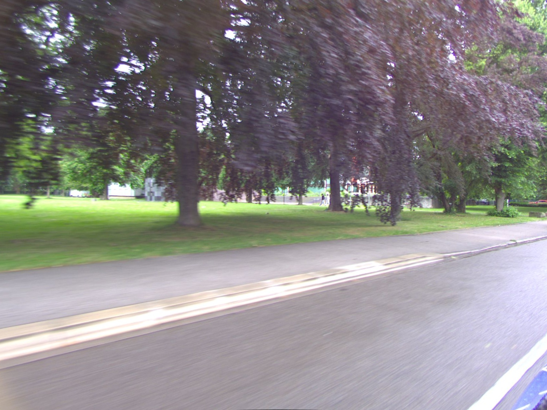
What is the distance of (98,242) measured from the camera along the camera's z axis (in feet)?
29.7

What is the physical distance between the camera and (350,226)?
48.2ft

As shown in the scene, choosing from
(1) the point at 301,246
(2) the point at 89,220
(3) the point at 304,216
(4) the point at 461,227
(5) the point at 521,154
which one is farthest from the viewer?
(5) the point at 521,154

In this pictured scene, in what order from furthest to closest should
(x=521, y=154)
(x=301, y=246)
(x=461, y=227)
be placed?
(x=521, y=154), (x=461, y=227), (x=301, y=246)

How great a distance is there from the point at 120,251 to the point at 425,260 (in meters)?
7.26

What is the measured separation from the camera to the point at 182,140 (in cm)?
1170

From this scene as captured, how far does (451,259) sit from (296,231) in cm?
499

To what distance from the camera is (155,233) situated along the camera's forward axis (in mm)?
10607

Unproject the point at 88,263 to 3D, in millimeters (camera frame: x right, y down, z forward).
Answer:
(-3431, 1050, 6396)

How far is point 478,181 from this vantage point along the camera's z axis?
31263 millimetres

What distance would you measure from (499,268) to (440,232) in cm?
756

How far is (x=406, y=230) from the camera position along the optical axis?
14272 millimetres

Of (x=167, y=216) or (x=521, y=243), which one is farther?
(x=167, y=216)

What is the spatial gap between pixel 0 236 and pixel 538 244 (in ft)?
58.9

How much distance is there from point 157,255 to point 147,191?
34.1 m

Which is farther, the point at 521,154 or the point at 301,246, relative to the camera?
the point at 521,154

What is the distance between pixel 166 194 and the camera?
62.1 ft

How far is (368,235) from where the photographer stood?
482 inches

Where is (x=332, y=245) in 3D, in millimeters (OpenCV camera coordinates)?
(1622, 1084, 9357)

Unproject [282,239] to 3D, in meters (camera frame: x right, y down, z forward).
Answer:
(0.27, 1.00, 10.11)

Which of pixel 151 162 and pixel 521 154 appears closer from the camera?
pixel 151 162

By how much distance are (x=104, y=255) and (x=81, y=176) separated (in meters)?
46.5

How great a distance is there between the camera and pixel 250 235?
10659 mm
